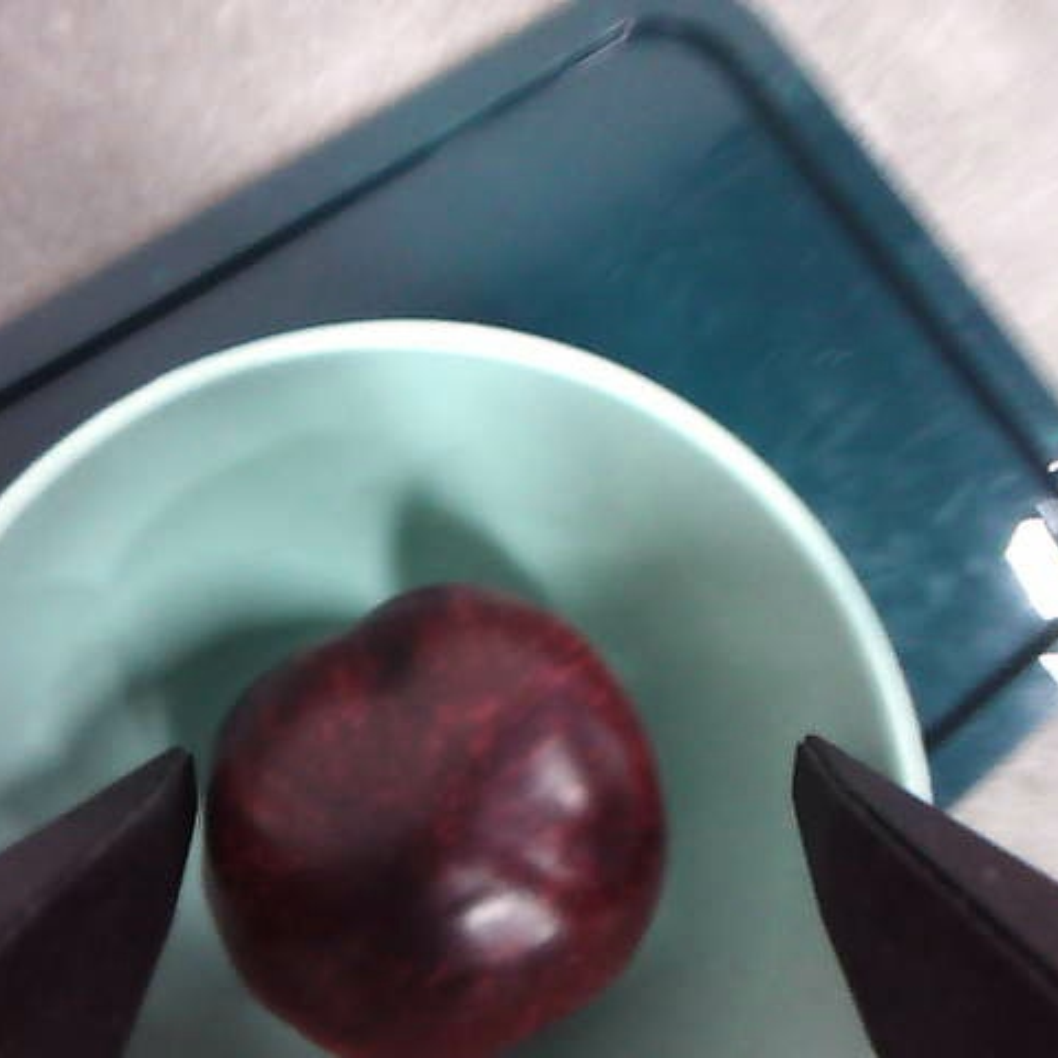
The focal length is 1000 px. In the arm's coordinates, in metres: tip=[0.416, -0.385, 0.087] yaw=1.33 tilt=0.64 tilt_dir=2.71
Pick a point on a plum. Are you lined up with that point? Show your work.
Plum: at (435, 816)
Going straight down, the gripper lands at: (507, 770)
Offset right in the image ≈ -0.009 m
Offset up in the image ≈ -0.005 m
Image right, in the arm's axes = (cos(yaw), sin(yaw)) = (cos(1.33), sin(1.33)) = (0.238, 0.971)
Image up, in the arm's axes = (-sin(yaw), cos(yaw)) = (-0.971, 0.238)
Move = offset right × image right + offset up × image up = -0.009 × (0.238, 0.971) + (-0.005) × (-0.971, 0.238) = (0.003, -0.010) m
Target = tip + move = (0.416, -0.385) + (0.003, -0.010) = (0.419, -0.395) m
Distance to move = √(0.003² + (-0.010)²) = 0.010 m
Lined up (within 0.02 m)? 0.010 < 0.02, so yes
